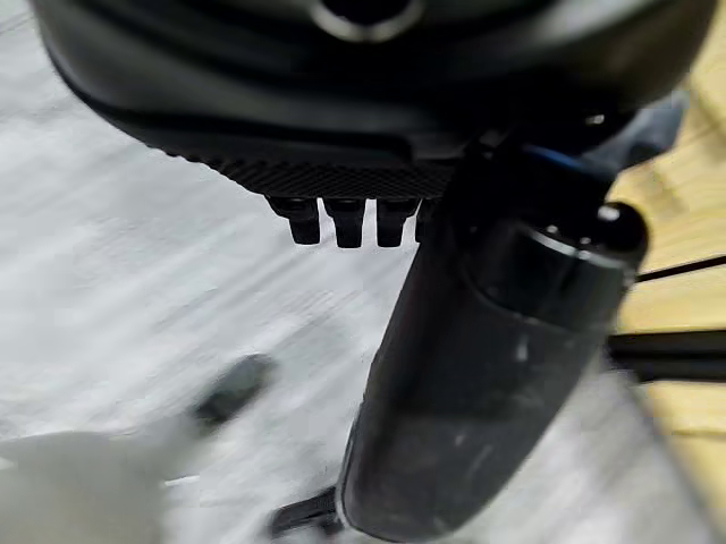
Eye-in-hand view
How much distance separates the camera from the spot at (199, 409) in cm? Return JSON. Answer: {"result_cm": 55.6}
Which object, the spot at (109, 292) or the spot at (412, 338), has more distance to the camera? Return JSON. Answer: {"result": "spot at (109, 292)"}
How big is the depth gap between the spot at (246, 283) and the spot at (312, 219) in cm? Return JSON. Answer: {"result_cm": 46.0}
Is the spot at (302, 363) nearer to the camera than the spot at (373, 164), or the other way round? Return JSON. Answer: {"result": "spot at (373, 164)"}
